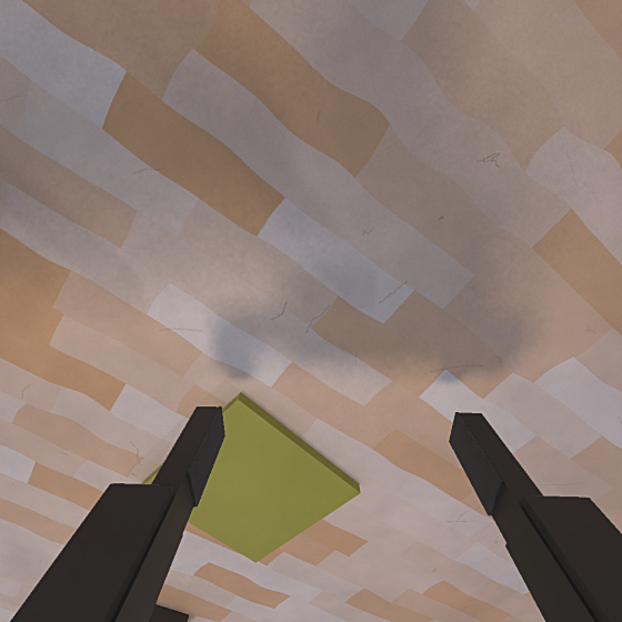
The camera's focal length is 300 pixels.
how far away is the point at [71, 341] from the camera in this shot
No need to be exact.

16cm.

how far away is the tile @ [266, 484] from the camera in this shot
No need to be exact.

19cm.

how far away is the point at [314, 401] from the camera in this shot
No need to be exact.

18cm.

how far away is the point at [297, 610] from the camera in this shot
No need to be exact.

26cm.

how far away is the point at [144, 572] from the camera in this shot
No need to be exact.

8cm.

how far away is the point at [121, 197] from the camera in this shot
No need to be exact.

14cm.

